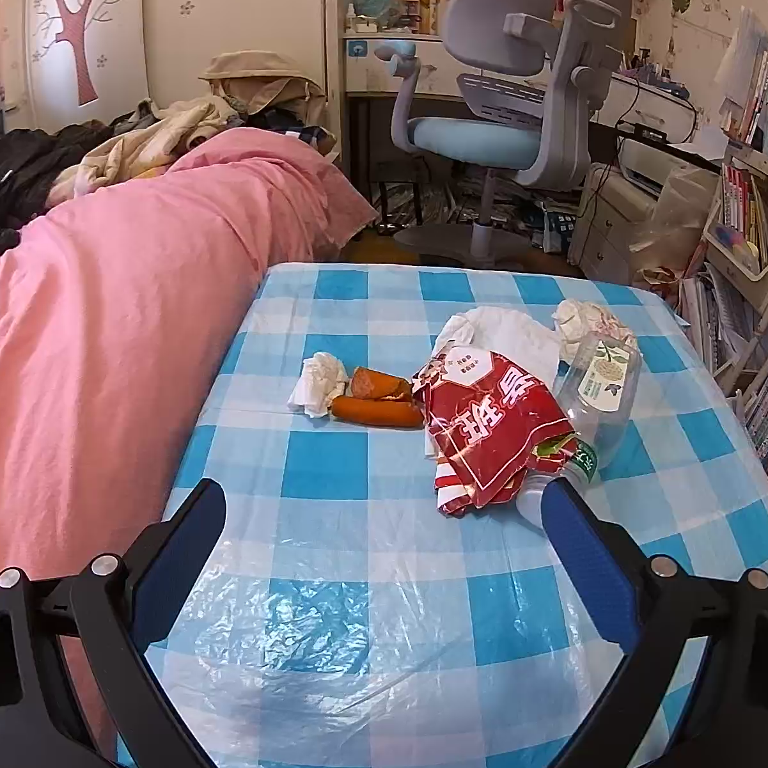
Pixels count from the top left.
Question: With x increasing to the right across the image, is the x-coordinate of the white tissue @ [325, 379] less than that of the plastic bottle @ [598, 391]?
Answer: yes

Question: From the camera's view, is it untrue that the plastic bottle @ [598, 391] is not to the right of the white tissue @ [325, 379]?
Answer: yes

